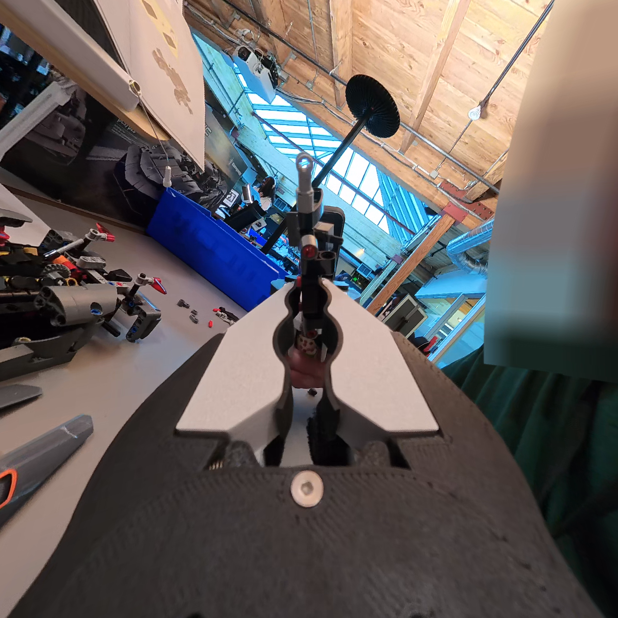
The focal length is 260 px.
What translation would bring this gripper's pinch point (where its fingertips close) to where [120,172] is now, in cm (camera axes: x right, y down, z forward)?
(-30.2, -20.4, 26.4)

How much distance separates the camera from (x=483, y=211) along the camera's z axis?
388.0 cm

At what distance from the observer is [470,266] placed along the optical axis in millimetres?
4531

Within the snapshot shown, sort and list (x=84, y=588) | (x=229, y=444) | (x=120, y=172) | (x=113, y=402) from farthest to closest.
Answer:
(x=120, y=172)
(x=113, y=402)
(x=229, y=444)
(x=84, y=588)

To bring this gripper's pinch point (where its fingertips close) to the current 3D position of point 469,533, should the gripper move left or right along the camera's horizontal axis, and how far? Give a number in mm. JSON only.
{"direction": "right", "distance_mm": 27}

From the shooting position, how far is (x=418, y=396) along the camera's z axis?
0.071 metres

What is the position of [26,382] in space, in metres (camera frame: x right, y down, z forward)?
(-0.159, 0.042, 0.146)

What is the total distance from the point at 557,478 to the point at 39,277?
1.414ft

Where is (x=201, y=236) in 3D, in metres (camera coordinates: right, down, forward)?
(-0.213, -0.142, 0.511)

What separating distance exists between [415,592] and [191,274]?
52.9 centimetres

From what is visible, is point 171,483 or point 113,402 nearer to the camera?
point 171,483

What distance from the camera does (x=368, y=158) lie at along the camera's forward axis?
4.313 meters

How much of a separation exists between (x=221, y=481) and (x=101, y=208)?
538 mm

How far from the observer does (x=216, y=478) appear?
51 millimetres

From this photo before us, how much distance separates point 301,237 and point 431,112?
14.563 ft

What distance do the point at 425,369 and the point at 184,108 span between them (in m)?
0.426

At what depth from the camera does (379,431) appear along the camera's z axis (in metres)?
0.063

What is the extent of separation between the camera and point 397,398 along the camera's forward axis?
0.232ft

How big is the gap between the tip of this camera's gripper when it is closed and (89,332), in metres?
0.150

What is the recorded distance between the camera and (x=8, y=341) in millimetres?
147

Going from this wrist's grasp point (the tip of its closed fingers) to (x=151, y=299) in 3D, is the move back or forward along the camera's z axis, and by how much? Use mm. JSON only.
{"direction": "forward", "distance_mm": 165}

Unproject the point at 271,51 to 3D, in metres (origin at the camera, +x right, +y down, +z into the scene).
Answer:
(-0.598, -4.142, 4.168)

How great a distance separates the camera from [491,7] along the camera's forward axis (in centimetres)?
212.4

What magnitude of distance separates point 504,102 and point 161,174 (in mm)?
3686

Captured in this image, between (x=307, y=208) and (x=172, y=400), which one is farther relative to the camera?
(x=307, y=208)

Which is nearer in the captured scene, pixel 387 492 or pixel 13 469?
pixel 387 492

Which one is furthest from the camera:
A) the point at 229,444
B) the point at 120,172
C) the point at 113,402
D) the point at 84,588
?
the point at 120,172
